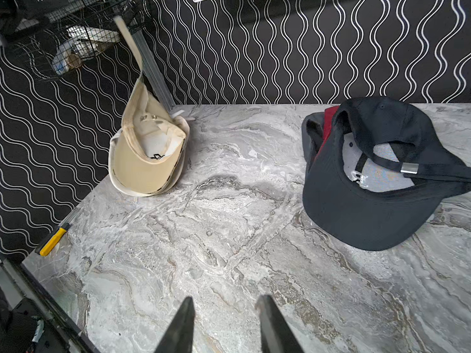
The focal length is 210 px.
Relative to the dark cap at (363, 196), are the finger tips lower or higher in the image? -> In the image, the finger tips appear lower than the dark cap at (363, 196).
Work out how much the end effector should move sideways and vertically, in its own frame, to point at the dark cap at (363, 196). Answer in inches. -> To line the gripper up with the dark cap at (363, 196) in its own frame, it should move 8.4 in right and 3.2 in down.
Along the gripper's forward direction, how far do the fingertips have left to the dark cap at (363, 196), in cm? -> 24.0 cm in the pointing direction.
